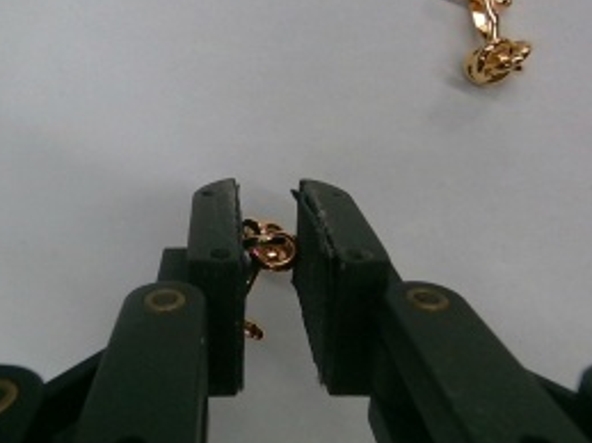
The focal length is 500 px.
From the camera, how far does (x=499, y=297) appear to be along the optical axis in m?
0.129

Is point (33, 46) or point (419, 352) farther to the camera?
point (33, 46)

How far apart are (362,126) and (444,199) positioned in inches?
1.07

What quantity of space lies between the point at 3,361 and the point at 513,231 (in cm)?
13.4

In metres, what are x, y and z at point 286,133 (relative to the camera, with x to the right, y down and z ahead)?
(-0.003, -0.022, 0.125)

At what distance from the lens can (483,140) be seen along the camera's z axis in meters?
0.128

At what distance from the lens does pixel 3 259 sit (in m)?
0.121

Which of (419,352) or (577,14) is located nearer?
(419,352)

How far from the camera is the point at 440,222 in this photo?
0.128 meters

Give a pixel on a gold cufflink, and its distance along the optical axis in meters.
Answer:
[270, 245], 0.097 meters

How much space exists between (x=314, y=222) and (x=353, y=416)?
0.210 ft

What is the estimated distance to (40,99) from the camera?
0.394 feet

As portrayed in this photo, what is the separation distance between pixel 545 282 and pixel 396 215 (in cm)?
4.0

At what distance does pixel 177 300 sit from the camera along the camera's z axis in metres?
0.070

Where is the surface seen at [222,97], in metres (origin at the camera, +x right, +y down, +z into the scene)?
(-0.019, -0.031, 0.123)

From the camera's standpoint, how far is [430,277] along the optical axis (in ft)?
0.419

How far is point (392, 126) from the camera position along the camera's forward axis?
0.414ft
